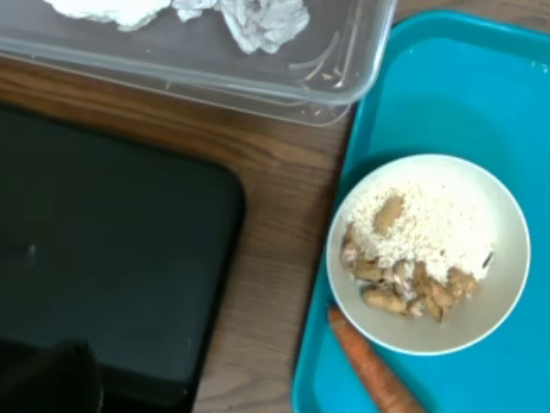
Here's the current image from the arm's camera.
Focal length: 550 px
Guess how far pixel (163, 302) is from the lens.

15.0 inches

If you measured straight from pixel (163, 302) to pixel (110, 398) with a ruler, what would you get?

2.9 inches

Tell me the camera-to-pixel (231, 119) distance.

14.1 inches

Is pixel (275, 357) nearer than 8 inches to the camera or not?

Nope

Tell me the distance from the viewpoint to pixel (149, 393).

15.4 inches

